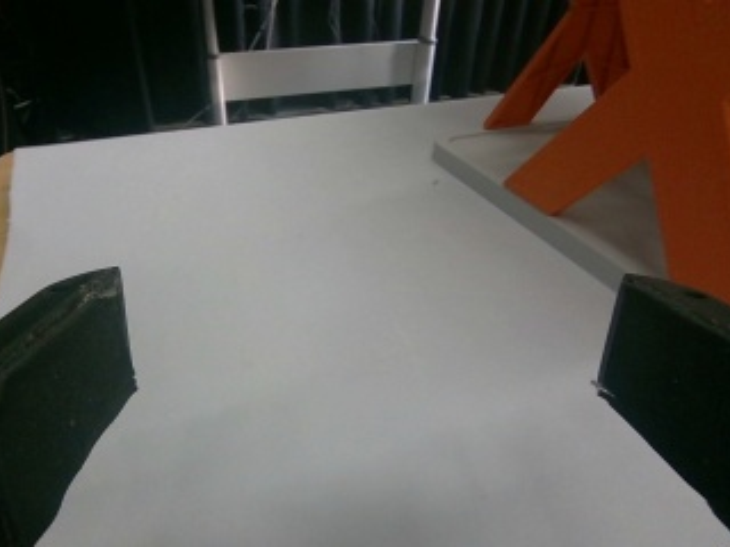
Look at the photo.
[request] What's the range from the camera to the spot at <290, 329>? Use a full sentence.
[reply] The depth of the spot at <290, 329> is 19.6cm.
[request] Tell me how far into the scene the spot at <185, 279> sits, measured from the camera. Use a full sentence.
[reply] The distance between the lens and the spot at <185, 279> is 21.8cm.
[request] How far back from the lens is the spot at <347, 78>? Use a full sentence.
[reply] Relative to the camera, the spot at <347, 78> sits at a depth of 189.2cm.
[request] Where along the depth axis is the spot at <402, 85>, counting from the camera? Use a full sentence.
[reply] The spot at <402, 85> has a depth from the camera of 199.5cm.
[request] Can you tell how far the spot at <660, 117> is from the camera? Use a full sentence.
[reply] The spot at <660, 117> has a depth from the camera of 19.5cm.
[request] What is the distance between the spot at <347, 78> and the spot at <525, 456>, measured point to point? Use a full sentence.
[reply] The distance from the spot at <347, 78> to the spot at <525, 456> is 191.5cm.
